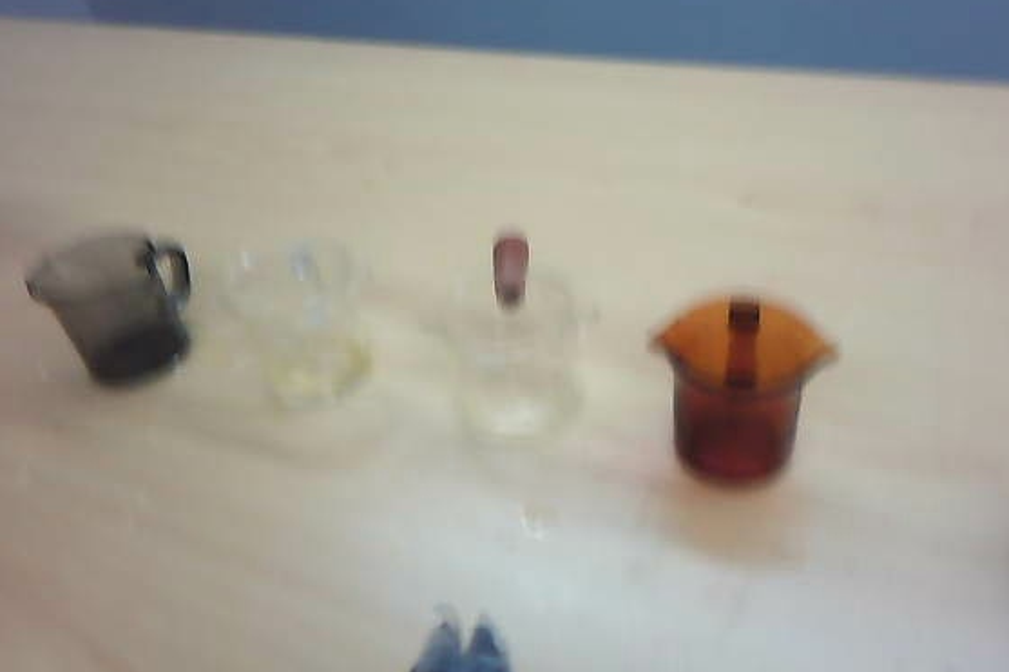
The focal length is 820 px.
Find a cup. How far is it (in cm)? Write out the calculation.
Pixel: (118, 288)
Edge pixels: (94, 237), (145, 375)
Apparent span = √((145 − 94)² + (375 − 237)²) = 147 px
Actual span ≈ 7.6 cm
Distance = focal length × actual span / apparent span = 820 × 7.6 / 147 = 42.4 cm
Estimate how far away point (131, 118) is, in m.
0.693
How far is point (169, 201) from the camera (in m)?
0.574
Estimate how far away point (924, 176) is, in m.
0.516
